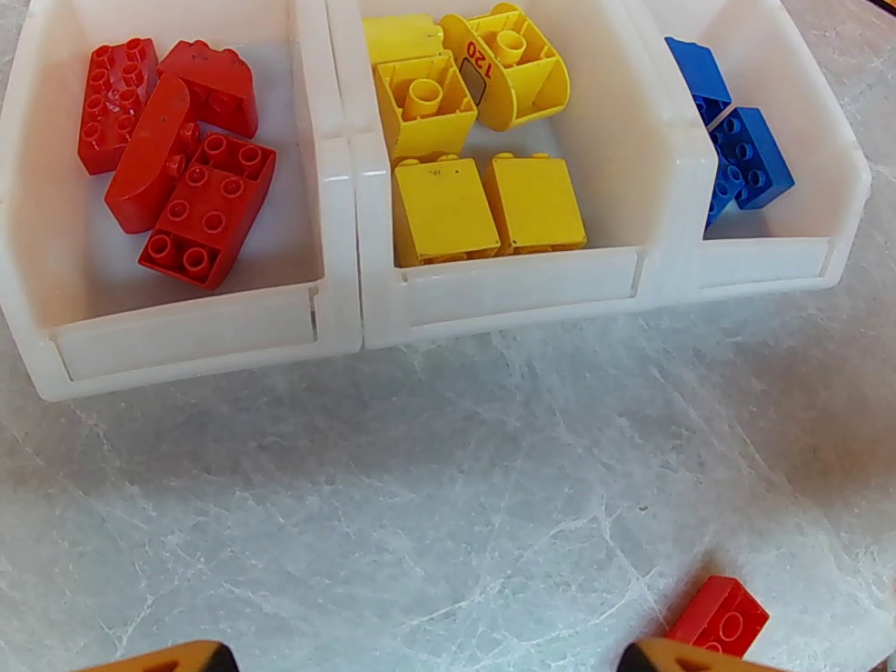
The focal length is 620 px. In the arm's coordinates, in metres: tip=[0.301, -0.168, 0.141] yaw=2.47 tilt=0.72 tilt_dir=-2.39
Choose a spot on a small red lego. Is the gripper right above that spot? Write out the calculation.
Small red lego: pixel (724, 619)
Where the gripper would land: (336, 569)
Error right in the image ≈ 0.157 m
Error up in the image ≈ -0.032 m
Image right, in the arm's axes = (cos(yaw), sin(yaw)) = (cos(2.47), sin(2.47)) = (-0.783, 0.622)
Image up, in the arm's axes = (-sin(yaw), cos(yaw)) = (-0.622, -0.783)
Move = error right × image right + error up × image up = 0.157 × (-0.783, 0.622) + (-0.032) × (-0.622, -0.783) = (-0.103, 0.123) m
New position = tip + move = (0.301, -0.168) + (-0.103, 0.123) = (0.198, -0.045) m
Distance to move = √((-0.103)² + 0.123²) = 0.160 m
Lined up (within 0.02 m)? 0.160 ≥ 0.02, so no
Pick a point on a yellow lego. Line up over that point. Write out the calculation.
Yellow lego: pixel (513, 76)
Where the gripper would land: (336, 569)
Error right in the image ≈ 0.065 m
Error up in the image ≈ 0.193 m
Image right, in the arm's axes = (cos(yaw), sin(yaw)) = (cos(2.47), sin(2.47)) = (-0.783, 0.622)
Image up, in the arm's axes = (-sin(yaw), cos(yaw)) = (-0.622, -0.783)
Move = error right × image right + error up × image up = 0.065 × (-0.783, 0.622) + 0.193 × (-0.622, -0.783) = (-0.171, -0.111) m
New position = tip + move = (0.301, -0.168) + (-0.171, -0.111) = (0.130, -0.279) m
Distance to move = √((-0.171)² + (-0.111)²) = 0.204 m
Lined up before the move (within 0.02 m)? 0.204 ≥ 0.02, so no
